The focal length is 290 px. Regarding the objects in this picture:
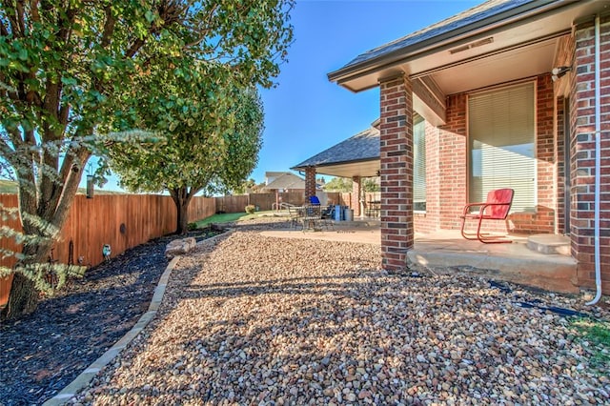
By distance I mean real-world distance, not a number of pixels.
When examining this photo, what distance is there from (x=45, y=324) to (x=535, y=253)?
5.98 m

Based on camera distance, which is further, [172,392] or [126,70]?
[126,70]

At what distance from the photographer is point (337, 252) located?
5355 millimetres

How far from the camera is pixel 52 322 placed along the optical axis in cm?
364

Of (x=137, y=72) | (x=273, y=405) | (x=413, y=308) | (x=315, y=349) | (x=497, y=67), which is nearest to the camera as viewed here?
(x=273, y=405)

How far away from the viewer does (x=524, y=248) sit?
145 inches

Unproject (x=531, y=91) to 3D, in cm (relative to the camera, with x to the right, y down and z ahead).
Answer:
(382, -187, 482)

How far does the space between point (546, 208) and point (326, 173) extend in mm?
10223

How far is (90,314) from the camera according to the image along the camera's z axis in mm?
3865

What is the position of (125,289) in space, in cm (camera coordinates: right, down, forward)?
(-300, 144, 477)

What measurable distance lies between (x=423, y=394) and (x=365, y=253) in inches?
129

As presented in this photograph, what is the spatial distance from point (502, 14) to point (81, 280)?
730cm

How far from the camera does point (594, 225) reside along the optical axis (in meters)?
2.69

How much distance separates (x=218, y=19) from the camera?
13.5ft

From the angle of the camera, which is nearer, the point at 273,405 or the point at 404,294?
the point at 273,405

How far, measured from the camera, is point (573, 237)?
298 centimetres

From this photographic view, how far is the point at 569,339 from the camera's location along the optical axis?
2180 mm

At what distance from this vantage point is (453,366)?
1.97m

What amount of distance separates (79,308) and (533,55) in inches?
288

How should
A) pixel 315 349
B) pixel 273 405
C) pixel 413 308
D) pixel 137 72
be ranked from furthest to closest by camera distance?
pixel 137 72, pixel 413 308, pixel 315 349, pixel 273 405

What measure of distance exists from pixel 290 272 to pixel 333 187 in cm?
4689

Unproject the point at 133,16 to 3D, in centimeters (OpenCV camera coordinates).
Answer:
(-194, -211, 324)

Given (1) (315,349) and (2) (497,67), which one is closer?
(1) (315,349)
